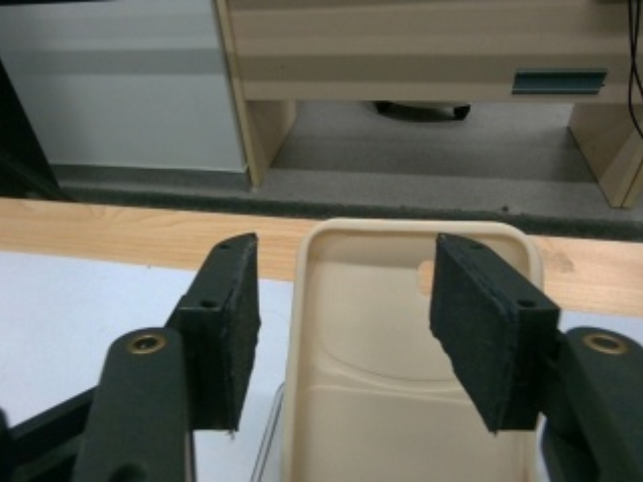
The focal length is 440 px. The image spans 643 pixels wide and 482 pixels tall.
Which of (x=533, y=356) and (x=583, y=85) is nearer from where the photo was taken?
(x=533, y=356)

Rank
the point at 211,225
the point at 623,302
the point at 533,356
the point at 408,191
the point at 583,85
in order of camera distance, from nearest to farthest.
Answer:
the point at 533,356, the point at 623,302, the point at 211,225, the point at 583,85, the point at 408,191

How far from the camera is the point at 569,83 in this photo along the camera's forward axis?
1.136 meters

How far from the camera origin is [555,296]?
294 mm

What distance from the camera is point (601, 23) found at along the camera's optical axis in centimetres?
103.3

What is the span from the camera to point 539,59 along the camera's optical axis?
1113mm

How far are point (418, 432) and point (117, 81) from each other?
1.490m

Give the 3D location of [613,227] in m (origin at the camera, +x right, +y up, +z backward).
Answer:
(0.844, 0.038, -1.280)

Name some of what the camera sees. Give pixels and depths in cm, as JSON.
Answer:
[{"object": "cream phone case", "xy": [406, 352], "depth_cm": 15.2}]

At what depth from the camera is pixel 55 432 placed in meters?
0.061

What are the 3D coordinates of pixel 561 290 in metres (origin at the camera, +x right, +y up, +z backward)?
(0.162, -0.033, -0.298)

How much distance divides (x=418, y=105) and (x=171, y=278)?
176.9 cm

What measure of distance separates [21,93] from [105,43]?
0.419 metres

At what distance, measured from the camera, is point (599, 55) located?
1080mm

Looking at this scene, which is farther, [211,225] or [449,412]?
[211,225]

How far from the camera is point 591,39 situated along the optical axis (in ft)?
3.479

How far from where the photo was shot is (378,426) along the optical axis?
147 millimetres

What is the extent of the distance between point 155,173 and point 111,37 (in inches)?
18.38
